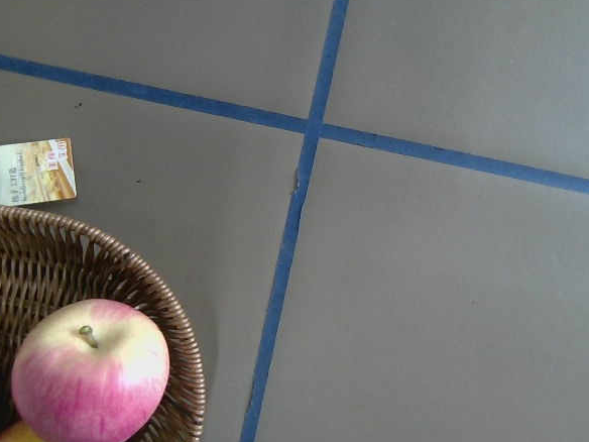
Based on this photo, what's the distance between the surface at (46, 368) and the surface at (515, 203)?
Around 30.8 centimeters.
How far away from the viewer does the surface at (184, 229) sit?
I'd say 32.0 centimeters.
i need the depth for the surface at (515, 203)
Maybe 32.8 centimeters.
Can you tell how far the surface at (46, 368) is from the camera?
The surface at (46, 368) sits about 23.6 centimeters away.
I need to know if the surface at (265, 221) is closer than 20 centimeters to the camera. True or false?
False
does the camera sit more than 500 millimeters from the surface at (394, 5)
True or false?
False
